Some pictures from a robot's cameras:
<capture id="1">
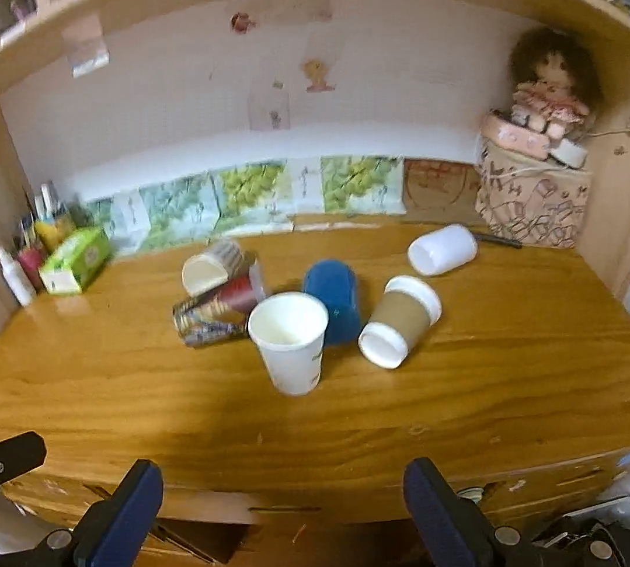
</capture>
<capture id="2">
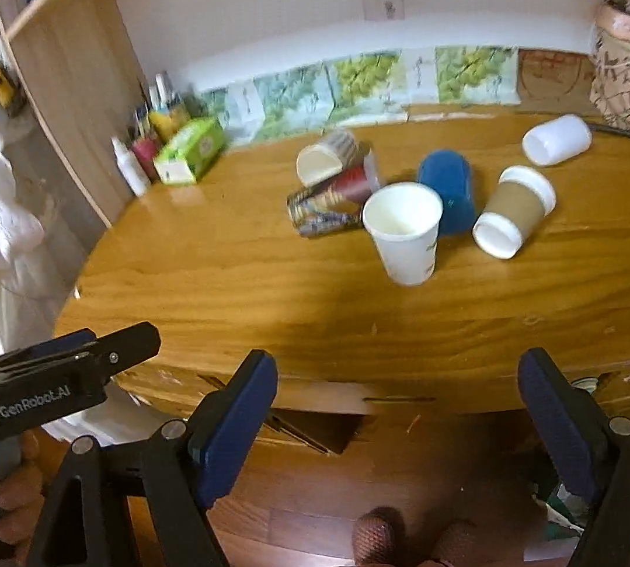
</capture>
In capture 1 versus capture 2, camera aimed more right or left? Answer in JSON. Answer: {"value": "right"}
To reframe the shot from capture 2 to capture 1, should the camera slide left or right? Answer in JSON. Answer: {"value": "right"}
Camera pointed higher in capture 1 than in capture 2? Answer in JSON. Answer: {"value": "yes"}
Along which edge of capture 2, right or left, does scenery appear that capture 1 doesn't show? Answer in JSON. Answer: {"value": "left"}
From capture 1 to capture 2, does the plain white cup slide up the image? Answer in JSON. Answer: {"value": "yes"}
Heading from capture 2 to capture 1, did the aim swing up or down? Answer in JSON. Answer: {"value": "up"}
